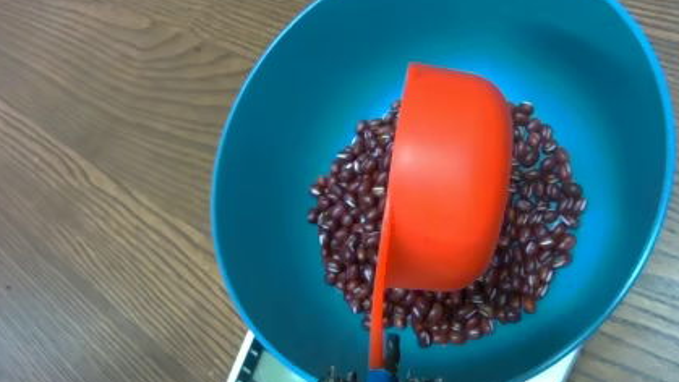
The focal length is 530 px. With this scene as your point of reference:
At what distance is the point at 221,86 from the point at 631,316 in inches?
11.92

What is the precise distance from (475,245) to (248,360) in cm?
18.6

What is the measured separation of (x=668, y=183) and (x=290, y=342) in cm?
13.5

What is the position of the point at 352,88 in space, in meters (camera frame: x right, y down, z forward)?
(0.007, -0.049, 0.255)

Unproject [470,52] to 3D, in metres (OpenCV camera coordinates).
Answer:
(0.060, -0.063, 0.238)

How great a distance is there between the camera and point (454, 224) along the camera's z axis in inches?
5.45

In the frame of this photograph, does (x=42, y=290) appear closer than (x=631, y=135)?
No

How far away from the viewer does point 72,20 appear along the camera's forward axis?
1.664 ft

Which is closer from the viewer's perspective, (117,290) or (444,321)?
(444,321)

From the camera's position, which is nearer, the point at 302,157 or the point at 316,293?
the point at 316,293

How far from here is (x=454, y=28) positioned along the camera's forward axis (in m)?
0.231

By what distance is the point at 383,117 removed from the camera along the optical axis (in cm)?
26.3

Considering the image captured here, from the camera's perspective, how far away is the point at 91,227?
16.07 inches

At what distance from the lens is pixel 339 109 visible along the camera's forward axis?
0.259 meters

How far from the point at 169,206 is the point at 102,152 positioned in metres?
0.091

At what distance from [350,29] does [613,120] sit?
0.378 ft

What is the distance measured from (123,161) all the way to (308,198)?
0.216 metres

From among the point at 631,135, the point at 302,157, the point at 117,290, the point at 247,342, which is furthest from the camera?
the point at 117,290

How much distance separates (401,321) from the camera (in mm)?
223

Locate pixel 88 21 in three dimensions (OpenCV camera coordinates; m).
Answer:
(-0.221, -0.150, 0.495)

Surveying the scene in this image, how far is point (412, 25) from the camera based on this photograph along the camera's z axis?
0.768 ft

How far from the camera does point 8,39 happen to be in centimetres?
54.9

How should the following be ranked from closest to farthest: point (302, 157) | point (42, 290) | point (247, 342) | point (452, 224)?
1. point (452, 224)
2. point (302, 157)
3. point (247, 342)
4. point (42, 290)
